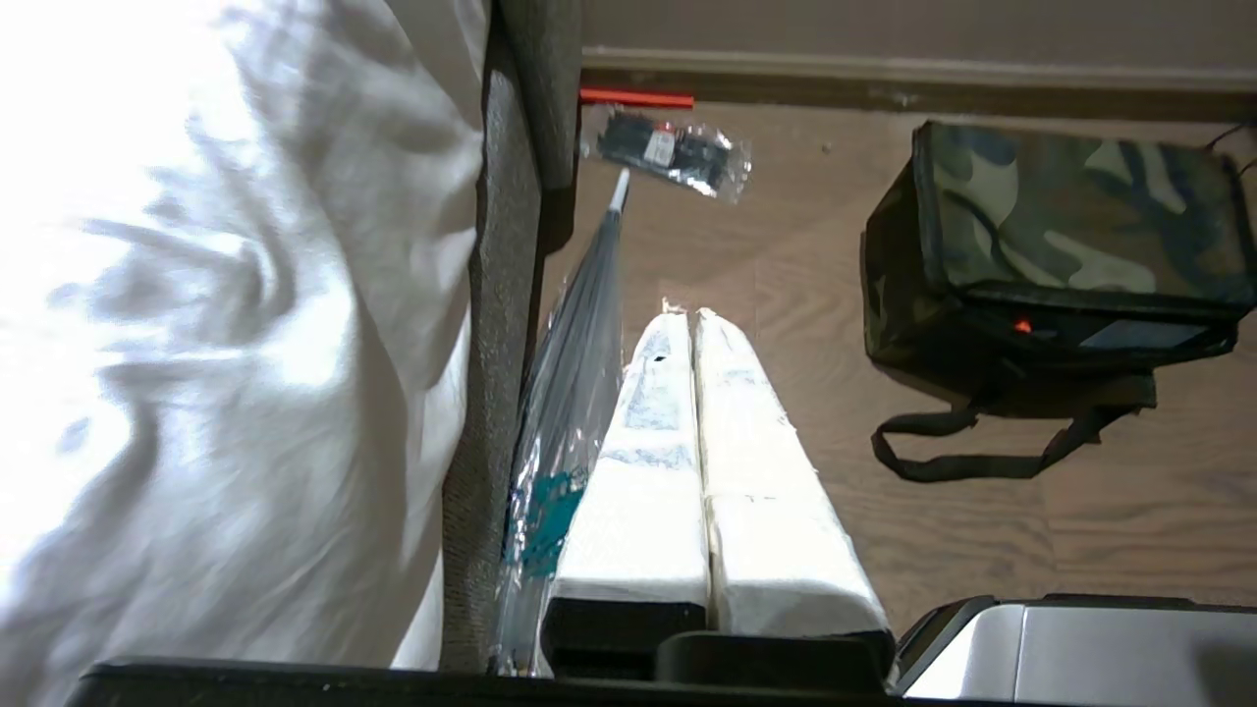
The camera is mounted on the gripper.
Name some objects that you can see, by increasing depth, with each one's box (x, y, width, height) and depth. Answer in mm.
1. bed with white bedding: [0, 0, 489, 705], 193 mm
2. silver suitcase: [896, 595, 361, 112], 402 mm
3. camouflage bag: [862, 122, 395, 360], 598 mm
4. clear plastic umbrella: [492, 170, 136, 506], 698 mm
5. black item in plastic: [597, 112, 133, 78], 867 mm

